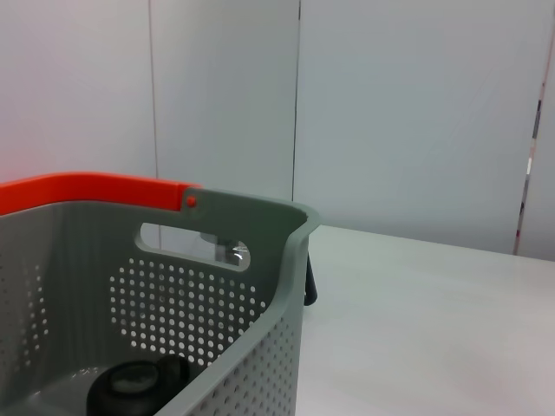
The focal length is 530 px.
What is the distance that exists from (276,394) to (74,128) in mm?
317

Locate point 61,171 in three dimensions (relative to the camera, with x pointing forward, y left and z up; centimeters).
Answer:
(49.4, 19.5, 3.8)

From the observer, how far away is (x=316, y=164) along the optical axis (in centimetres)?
97.9

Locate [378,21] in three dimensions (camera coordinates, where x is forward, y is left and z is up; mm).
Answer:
(875, -175, 314)

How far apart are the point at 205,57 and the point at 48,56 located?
251 millimetres

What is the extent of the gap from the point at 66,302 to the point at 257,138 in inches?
17.92

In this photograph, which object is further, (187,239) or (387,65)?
(387,65)

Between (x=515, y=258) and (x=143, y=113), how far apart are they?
0.602 metres

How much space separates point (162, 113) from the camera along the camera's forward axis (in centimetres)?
61.9

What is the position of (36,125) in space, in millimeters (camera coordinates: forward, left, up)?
(463, 204, 75)

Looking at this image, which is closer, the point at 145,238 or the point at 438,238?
the point at 145,238

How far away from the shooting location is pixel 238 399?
0.912ft

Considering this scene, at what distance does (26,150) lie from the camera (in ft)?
1.500

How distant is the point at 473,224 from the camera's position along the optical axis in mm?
910

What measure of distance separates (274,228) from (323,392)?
0.185 m

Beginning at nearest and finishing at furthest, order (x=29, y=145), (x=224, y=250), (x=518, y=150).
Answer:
(x=29, y=145)
(x=224, y=250)
(x=518, y=150)

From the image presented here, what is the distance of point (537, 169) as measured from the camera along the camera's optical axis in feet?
2.798

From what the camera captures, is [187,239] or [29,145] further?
[187,239]

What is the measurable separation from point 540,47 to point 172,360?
713 millimetres

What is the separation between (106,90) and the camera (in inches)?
20.93

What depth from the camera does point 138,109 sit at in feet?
1.901

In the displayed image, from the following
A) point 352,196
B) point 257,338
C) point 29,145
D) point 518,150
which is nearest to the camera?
point 257,338

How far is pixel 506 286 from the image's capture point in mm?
726
